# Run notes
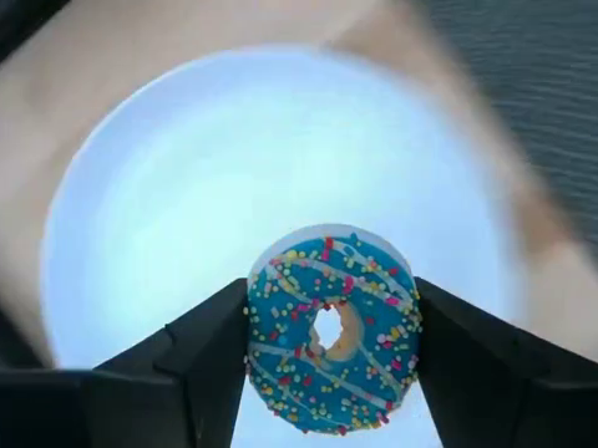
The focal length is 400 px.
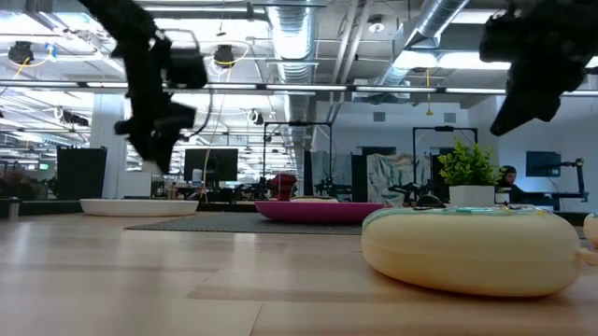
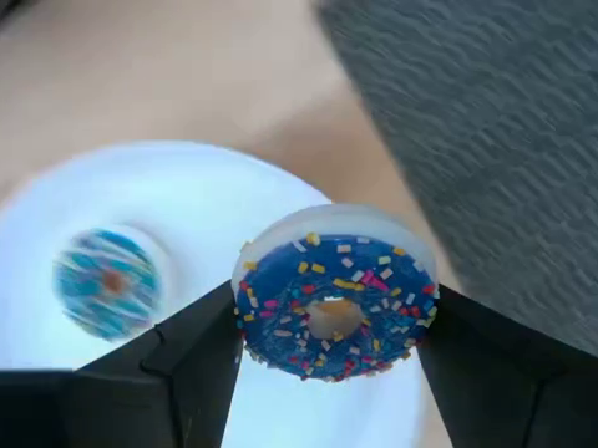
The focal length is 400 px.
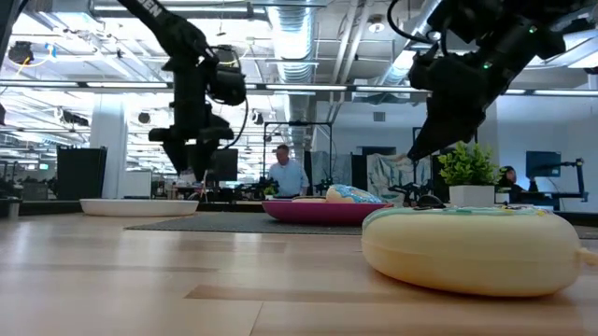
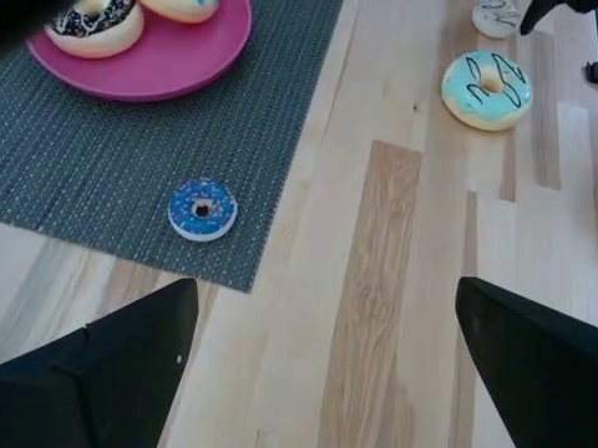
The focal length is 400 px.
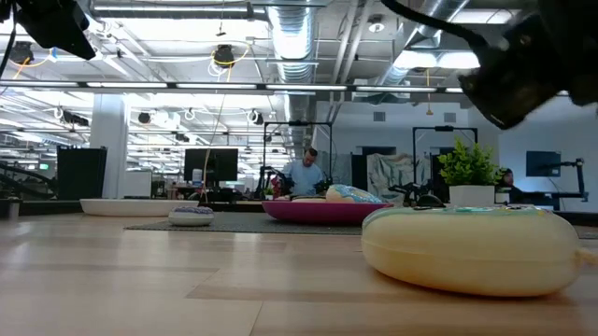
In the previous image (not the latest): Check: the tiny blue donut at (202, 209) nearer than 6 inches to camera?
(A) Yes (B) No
B
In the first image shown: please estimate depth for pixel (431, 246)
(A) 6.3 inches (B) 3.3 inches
A
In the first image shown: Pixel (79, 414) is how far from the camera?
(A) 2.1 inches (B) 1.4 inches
B
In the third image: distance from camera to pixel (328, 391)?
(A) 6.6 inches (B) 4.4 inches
A
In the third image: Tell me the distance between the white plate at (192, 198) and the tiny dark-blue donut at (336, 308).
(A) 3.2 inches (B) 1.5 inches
A
